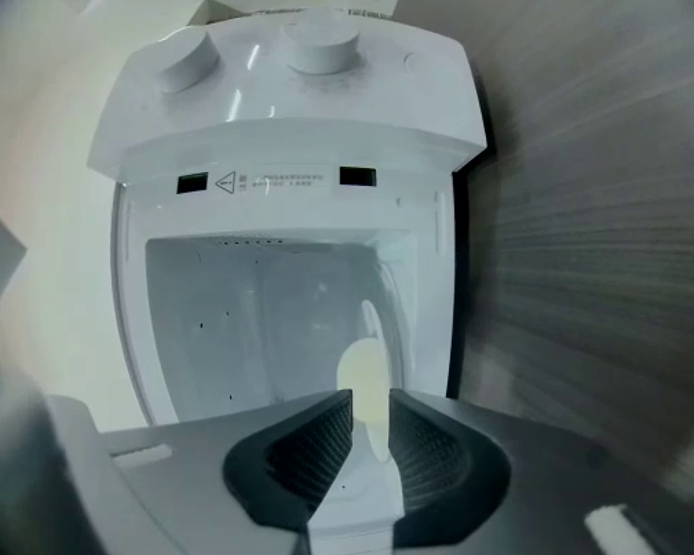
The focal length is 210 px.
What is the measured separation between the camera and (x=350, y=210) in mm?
126

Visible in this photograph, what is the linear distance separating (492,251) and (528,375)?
7.8cm

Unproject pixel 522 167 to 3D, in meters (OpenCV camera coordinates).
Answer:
(0.095, -0.063, 0.085)

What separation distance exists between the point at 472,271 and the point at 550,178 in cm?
7.9

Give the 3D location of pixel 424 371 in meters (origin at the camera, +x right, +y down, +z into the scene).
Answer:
(0.055, 0.067, 0.134)

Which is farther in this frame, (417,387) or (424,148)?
(417,387)

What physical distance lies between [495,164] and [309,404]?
172mm

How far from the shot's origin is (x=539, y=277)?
0.08 metres

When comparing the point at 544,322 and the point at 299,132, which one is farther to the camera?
the point at 299,132

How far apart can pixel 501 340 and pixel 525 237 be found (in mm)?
63

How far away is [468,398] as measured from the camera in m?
0.13

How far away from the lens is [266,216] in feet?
0.40

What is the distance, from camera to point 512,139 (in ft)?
0.29

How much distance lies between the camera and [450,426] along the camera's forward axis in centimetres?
5.7

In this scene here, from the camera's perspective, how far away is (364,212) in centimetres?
12.7

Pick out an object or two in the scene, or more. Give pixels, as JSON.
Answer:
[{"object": "open appliance", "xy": [291, 92]}, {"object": "pale dish", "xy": [362, 365]}]

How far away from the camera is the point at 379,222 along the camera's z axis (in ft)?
0.42

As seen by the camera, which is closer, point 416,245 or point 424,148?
point 424,148
